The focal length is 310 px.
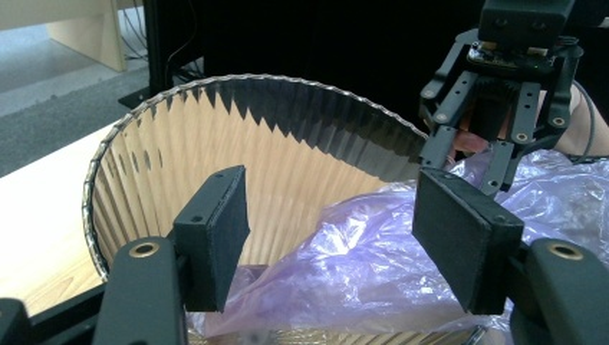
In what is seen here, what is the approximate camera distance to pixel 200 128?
0.729 ft

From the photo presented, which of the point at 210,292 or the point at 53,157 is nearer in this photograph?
the point at 210,292

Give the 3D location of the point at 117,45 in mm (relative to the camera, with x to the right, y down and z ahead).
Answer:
(-1065, -725, 1759)

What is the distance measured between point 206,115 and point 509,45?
21.1 cm

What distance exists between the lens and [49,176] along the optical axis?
0.42m

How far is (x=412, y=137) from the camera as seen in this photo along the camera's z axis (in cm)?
24.3

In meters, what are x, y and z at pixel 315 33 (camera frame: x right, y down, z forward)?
(0.043, -0.543, 1.216)

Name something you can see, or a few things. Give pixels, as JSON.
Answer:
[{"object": "bag", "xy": [374, 245]}]

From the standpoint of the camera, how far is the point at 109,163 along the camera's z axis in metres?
0.15

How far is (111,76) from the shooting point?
1771 mm

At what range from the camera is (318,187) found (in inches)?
10.87

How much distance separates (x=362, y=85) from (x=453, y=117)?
1.09m

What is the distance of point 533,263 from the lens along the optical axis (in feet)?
0.20

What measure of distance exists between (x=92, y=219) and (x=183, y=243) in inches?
3.15

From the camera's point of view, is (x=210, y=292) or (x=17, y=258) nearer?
(x=210, y=292)

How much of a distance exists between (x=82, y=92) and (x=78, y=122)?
27.0cm

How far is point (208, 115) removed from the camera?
0.22 m

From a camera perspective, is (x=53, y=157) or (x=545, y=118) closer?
(x=545, y=118)
